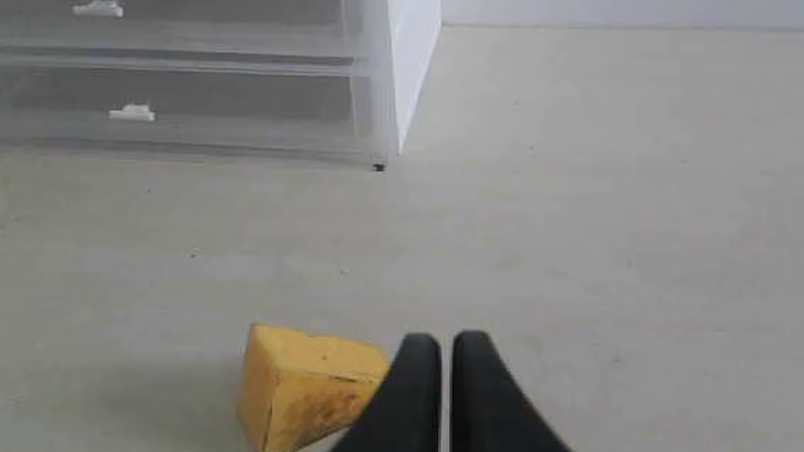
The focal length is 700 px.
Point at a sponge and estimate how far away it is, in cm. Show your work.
Location: (305, 387)
Opposite edges: (301, 448), (321, 334)
Span in pixels = √((321 − 301)² + (448 − 334)²) = 116 px
Real span ≈ 4.8 cm
Distance = focal length × real span ÷ span in pixels = 700 × 4.8 ÷ 116 = 29.0 cm
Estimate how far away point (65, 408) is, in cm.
32.2
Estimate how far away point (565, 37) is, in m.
0.65
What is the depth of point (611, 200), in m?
0.44
